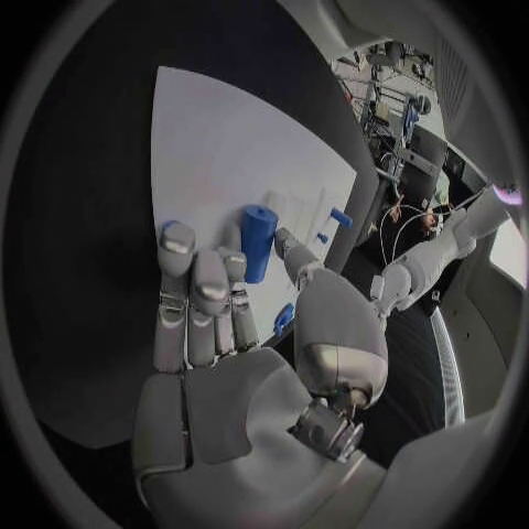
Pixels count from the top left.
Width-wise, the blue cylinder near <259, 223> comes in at 0.028m.
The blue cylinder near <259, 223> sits 0.128m from the camera.
